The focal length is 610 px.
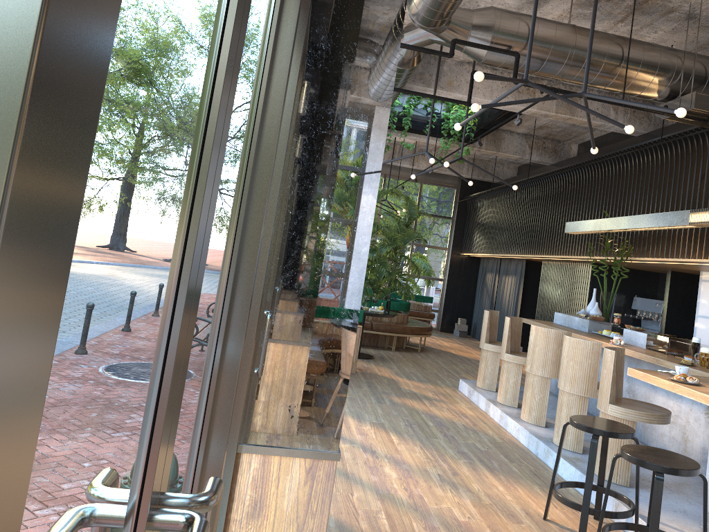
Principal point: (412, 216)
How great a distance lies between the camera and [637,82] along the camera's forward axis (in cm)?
592

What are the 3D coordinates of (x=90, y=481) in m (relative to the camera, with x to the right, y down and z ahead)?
(-0.29, 0.24, 0.56)

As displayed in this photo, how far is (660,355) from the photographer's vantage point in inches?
225

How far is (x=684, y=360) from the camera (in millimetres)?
5199

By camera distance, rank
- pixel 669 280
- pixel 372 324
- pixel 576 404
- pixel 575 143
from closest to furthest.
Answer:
pixel 576 404 → pixel 669 280 → pixel 372 324 → pixel 575 143

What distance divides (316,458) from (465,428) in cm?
413

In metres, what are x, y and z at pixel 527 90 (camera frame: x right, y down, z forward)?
(1.62, -1.79, 8.71)

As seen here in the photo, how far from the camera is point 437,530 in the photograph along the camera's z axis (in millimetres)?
3673

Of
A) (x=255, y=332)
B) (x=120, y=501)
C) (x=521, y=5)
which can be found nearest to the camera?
(x=120, y=501)

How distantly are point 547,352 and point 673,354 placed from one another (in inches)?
46.2

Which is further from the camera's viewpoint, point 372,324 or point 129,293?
point 372,324

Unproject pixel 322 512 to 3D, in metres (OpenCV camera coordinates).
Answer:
(-0.35, 1.14, 2.36)

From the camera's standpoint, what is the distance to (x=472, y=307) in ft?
52.2

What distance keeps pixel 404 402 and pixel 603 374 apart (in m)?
2.80

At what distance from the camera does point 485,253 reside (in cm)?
1394

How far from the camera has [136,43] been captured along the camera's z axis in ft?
1.58

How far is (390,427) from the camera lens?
5.82m

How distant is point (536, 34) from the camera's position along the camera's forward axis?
5637mm

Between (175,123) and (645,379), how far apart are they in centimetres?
410

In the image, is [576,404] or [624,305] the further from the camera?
[624,305]

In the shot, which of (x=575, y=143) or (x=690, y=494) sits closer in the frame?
(x=690, y=494)

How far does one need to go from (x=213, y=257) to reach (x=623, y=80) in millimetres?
5474

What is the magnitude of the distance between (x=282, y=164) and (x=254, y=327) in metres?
0.62
